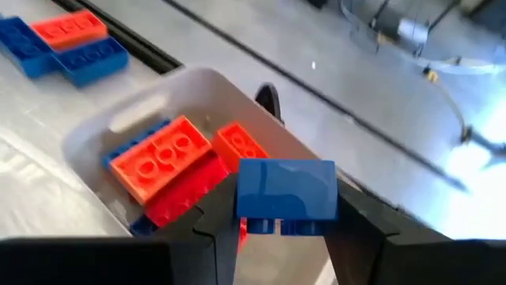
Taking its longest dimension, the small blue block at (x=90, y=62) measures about 2.6 inches.
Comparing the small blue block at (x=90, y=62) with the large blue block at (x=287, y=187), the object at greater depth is the small blue block.
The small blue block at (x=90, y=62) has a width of 1.5 inches.
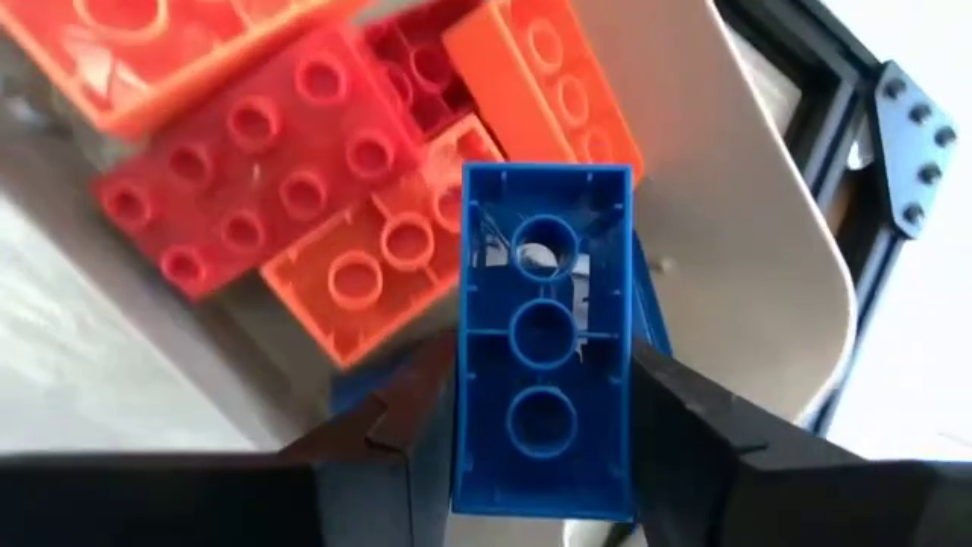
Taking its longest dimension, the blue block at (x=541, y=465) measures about 2.5 inches.
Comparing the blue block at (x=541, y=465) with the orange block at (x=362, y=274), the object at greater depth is the orange block.
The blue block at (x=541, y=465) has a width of 1.2 inches.
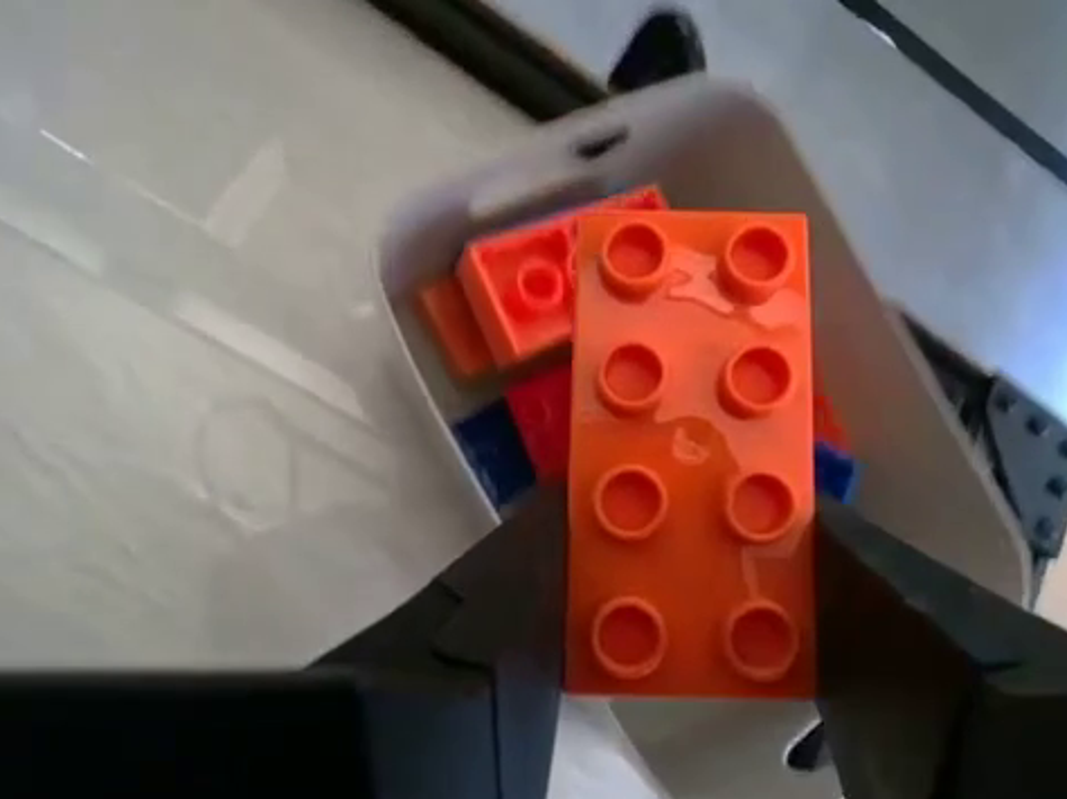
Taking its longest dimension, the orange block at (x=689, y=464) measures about 2.5 inches.
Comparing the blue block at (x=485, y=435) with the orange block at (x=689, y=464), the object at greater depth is the blue block.
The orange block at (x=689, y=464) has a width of 1.3 inches.
